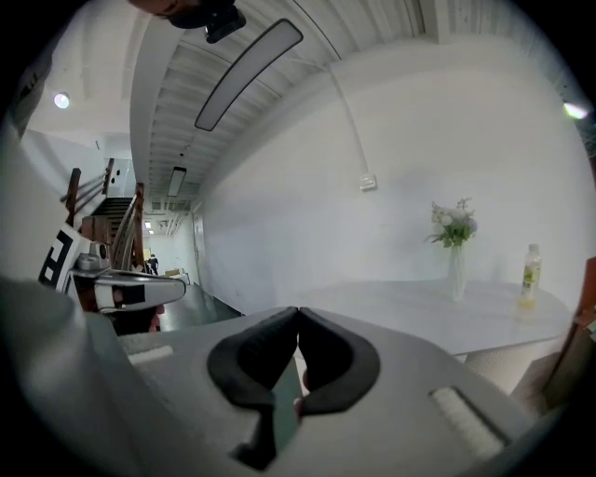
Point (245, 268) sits 5.3 ft from the camera.
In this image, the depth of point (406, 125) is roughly 1.8 ft.
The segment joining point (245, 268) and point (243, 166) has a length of 4.1 ft.
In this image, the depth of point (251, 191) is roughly 4.7 ft.
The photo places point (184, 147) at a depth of 5.0 ft.
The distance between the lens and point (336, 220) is 2.9 ft.
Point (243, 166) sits 5.0 ft from the camera.
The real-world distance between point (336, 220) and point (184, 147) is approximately 7.8 ft.
